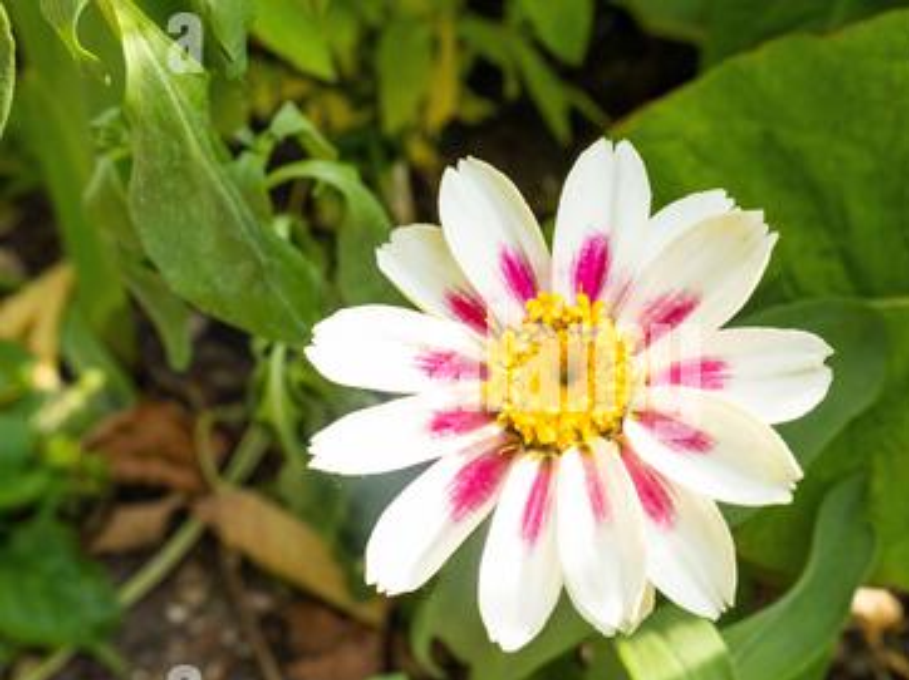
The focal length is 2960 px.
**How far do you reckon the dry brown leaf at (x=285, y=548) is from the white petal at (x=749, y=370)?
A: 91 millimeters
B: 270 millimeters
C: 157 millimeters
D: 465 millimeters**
C

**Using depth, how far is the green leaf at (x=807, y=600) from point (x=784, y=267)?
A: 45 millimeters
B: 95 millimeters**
A

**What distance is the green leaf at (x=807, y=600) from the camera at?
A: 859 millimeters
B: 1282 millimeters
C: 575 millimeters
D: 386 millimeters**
D

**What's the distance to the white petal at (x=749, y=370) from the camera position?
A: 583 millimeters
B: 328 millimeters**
B

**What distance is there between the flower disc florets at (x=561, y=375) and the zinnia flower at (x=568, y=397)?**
4 millimeters

